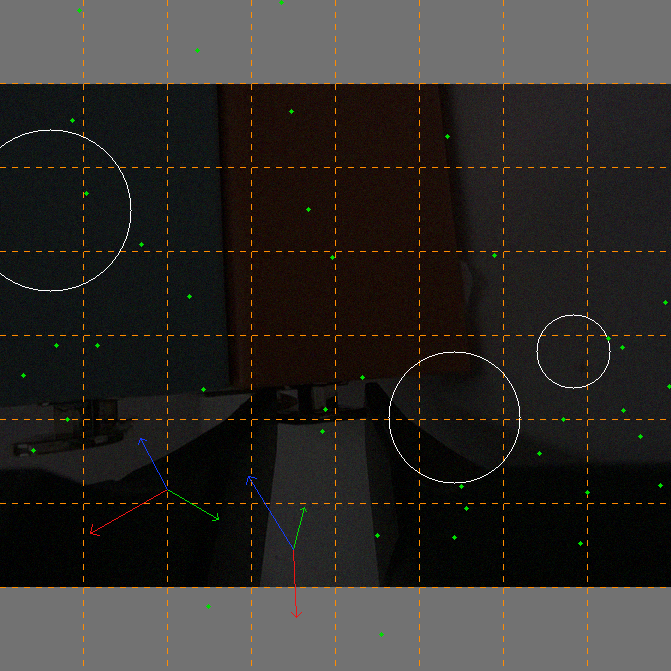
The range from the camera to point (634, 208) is 0.087 m.
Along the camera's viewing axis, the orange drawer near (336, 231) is 0.110 m out.
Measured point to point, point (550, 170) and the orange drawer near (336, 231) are 0.058 m apart.
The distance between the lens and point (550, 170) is 0.106 m.
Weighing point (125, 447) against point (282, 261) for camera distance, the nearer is point (282, 261).
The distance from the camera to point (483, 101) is 0.126 m.
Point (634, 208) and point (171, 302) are 0.102 m apart.
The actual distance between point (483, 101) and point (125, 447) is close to 0.963 m.
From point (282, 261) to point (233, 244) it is 0.012 m.
